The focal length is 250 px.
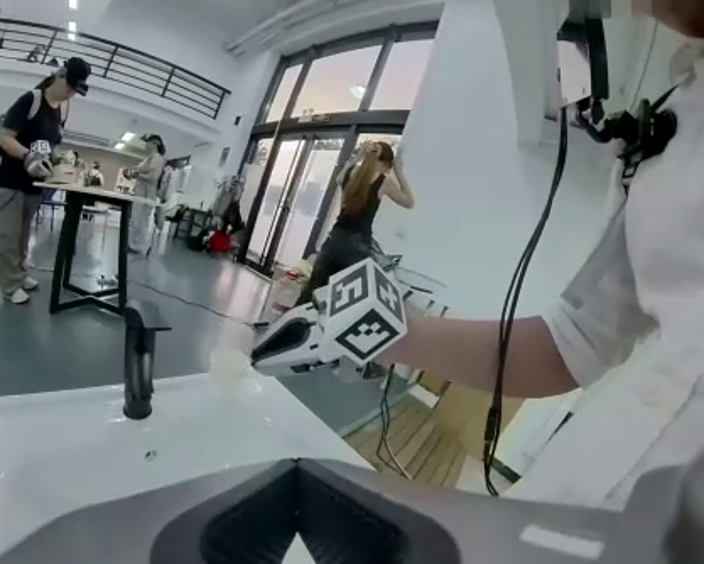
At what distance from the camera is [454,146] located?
2431mm

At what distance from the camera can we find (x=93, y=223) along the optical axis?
8.800 ft

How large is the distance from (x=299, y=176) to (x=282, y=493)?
13.787ft

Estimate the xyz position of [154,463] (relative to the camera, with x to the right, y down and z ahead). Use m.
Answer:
(-0.255, 0.232, 0.214)

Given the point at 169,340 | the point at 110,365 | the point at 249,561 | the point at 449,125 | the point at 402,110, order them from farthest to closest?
1. the point at 402,110
2. the point at 449,125
3. the point at 169,340
4. the point at 110,365
5. the point at 249,561

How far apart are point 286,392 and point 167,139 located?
534.2 cm

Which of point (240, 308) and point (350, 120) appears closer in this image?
point (240, 308)

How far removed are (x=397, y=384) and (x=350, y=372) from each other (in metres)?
1.941

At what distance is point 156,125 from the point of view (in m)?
3.530

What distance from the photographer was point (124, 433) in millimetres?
219

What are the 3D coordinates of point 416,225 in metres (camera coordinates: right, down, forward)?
(0.609, -0.542, 2.487)

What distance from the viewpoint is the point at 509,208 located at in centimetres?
214.0

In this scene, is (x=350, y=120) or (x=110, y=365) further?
(x=350, y=120)

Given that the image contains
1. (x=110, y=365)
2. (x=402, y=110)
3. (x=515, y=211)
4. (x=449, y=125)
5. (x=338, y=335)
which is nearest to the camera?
(x=338, y=335)

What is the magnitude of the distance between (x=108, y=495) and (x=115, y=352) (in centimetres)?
120.6

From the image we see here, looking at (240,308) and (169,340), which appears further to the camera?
(240,308)

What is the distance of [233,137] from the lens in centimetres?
424.0

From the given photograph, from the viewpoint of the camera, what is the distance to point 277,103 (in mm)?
4238

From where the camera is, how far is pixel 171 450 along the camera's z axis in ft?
0.808

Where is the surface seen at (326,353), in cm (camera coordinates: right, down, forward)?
(-2.7, 8.0, 27.7)

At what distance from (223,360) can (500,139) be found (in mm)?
2872

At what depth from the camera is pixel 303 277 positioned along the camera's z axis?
220.3cm

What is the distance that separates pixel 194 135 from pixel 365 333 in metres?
5.377
